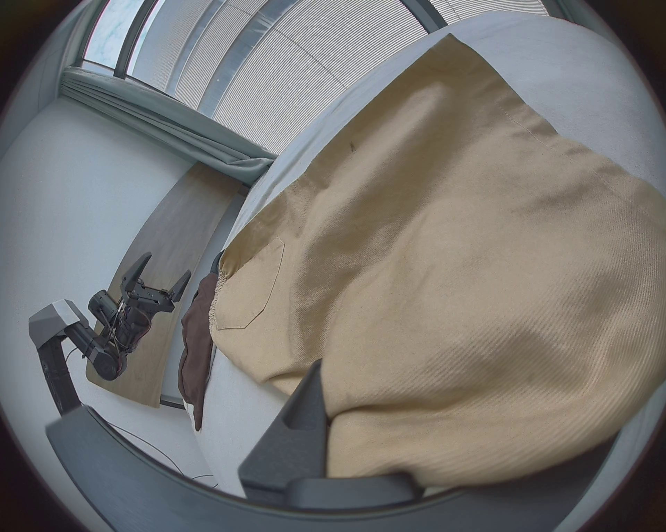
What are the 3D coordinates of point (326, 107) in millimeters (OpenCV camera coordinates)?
(-28, -867, 777)

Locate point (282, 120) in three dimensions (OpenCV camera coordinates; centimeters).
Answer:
(-30.9, -91.7, 91.4)

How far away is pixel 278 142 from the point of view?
1.039 meters

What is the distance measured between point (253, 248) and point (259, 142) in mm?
1136

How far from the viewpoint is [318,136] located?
17.52 inches

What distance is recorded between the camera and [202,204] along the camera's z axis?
0.962m

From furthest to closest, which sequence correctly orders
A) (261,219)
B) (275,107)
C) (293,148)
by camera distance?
(275,107), (293,148), (261,219)

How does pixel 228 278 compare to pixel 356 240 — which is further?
pixel 228 278

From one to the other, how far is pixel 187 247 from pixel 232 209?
427 millimetres

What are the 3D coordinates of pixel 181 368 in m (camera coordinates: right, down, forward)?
(-0.438, 0.294, 0.382)

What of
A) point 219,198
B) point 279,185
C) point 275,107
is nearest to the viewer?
point 279,185

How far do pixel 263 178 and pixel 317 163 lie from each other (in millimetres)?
1009

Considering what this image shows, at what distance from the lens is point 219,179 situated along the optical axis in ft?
3.598

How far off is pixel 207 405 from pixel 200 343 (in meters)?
0.144

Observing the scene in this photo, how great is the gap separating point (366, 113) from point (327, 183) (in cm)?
9.1

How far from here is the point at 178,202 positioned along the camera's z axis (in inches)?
33.32

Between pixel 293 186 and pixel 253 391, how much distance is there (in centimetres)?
26.2

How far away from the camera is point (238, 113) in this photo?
0.829m

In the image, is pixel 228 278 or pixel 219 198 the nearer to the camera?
pixel 228 278

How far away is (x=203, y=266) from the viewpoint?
0.866m

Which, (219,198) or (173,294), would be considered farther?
(219,198)

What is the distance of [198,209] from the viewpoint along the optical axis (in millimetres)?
933

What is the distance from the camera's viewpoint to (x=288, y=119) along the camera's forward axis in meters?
0.910
